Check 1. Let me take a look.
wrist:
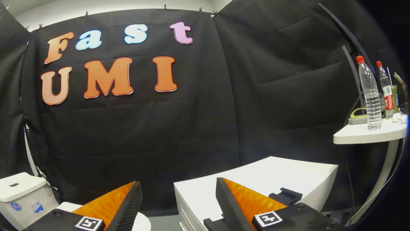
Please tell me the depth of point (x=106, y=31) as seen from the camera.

1.09 metres

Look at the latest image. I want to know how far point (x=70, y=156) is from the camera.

0.93 metres

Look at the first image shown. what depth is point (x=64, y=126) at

0.92 metres

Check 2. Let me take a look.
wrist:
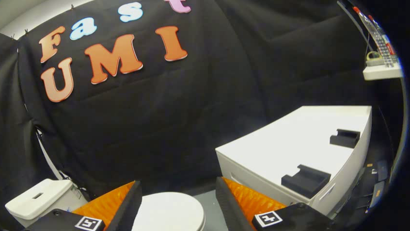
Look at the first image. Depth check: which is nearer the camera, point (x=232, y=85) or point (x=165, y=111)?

point (x=165, y=111)

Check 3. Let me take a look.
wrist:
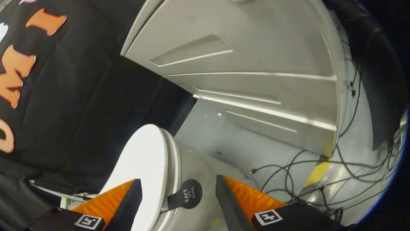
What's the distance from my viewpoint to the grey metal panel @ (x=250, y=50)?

0.13 metres

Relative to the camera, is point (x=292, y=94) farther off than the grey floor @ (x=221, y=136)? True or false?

false

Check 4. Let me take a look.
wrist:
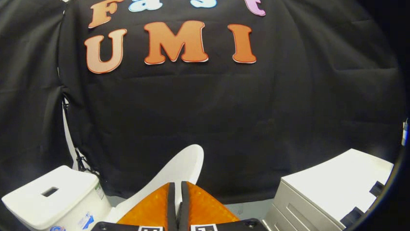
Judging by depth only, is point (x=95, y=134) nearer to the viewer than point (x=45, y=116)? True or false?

false

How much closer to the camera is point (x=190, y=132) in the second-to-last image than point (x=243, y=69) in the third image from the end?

0.42 metres

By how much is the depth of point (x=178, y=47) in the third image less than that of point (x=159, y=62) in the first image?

1.06 metres

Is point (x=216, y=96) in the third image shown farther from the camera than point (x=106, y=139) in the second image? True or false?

false

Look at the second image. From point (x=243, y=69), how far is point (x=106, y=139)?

1.31 metres

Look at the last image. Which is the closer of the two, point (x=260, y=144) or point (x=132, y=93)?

point (x=132, y=93)

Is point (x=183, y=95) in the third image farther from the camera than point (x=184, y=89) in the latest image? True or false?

true

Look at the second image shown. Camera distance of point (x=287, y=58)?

1.01 metres

